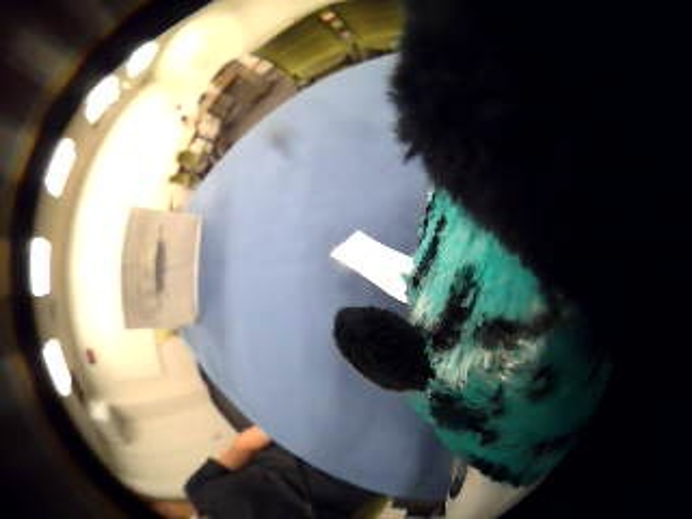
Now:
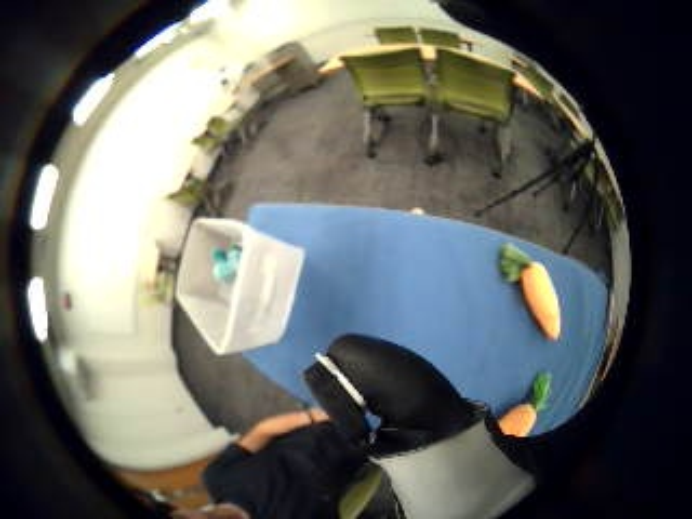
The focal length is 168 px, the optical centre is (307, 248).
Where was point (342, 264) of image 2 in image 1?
[222, 208]
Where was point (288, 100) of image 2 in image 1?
[246, 115]
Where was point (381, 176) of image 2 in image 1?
hidden
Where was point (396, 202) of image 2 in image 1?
hidden
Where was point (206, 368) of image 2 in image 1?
hidden
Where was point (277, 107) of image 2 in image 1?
[239, 125]
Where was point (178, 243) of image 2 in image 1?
hidden
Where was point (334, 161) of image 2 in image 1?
hidden
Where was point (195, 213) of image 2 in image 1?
hidden
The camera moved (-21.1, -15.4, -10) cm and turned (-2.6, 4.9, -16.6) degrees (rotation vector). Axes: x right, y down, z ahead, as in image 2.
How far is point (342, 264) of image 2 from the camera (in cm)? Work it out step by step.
In image 1: (222, 208)
Lens distortion: too large to triangulate
Estimated depth ≈ 34.3 cm
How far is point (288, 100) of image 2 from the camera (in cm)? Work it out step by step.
In image 1: (246, 115)
Lens distortion: too large to triangulate
Estimated depth ≈ 227.9 cm
